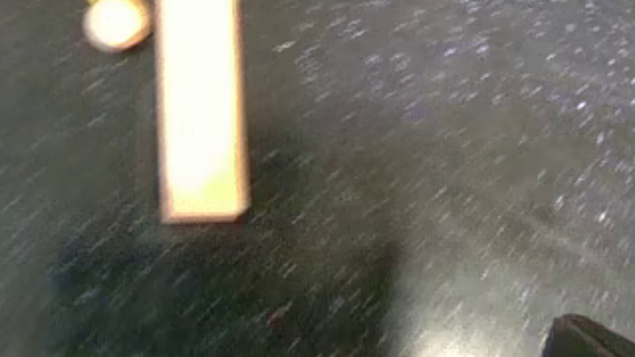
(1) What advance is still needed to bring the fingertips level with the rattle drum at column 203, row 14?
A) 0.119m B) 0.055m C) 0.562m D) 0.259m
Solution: B
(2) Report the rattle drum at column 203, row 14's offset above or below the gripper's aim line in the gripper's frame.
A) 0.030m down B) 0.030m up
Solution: B
